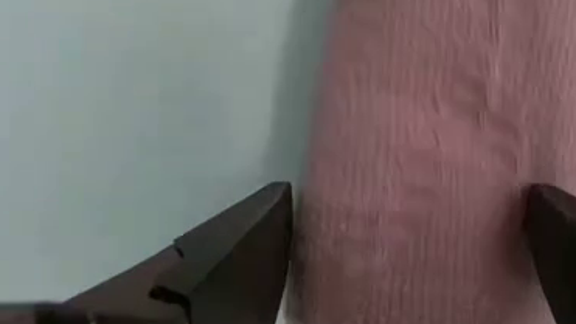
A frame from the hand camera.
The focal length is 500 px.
> Does the camera see pixel x=533, y=202 from a shorter distance than pixel x=27, y=58?
[a] Yes
[b] No
a
> Estimate depth: pixel x=537, y=126.
[a] 10.4 cm
[b] 7.0 cm
a
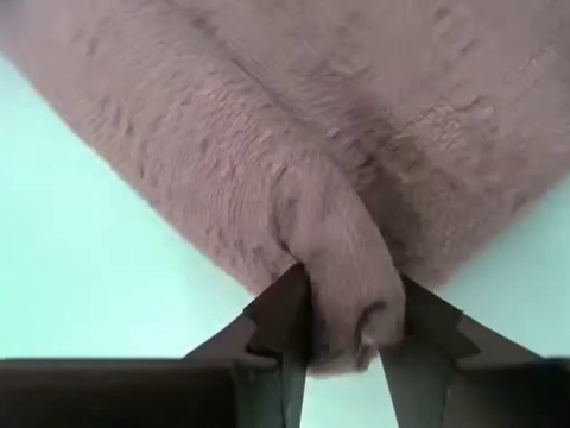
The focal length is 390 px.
> Does the camera see pixel x=362, y=162 from a shorter distance than pixel x=346, y=323?
[a] No
[b] Yes
a
> Estimate depth: pixel x=150, y=195.
[a] 13.3 cm
[b] 2.2 cm
[c] 4.1 cm
[d] 7.3 cm
a
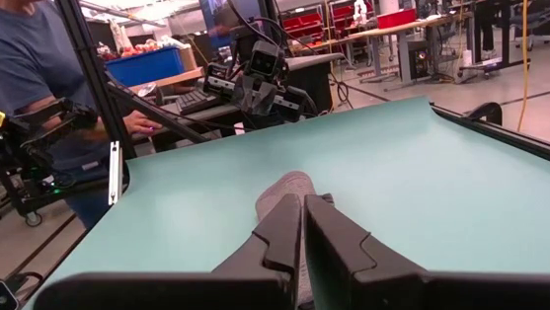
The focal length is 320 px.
> Does the camera see pixel x=215, y=213 from a shorter distance than pixel x=225, y=164?
[a] Yes
[b] No
a
> Estimate depth: pixel x=415, y=132.
[a] 120.3 cm
[b] 66.4 cm
[c] 36.6 cm
b
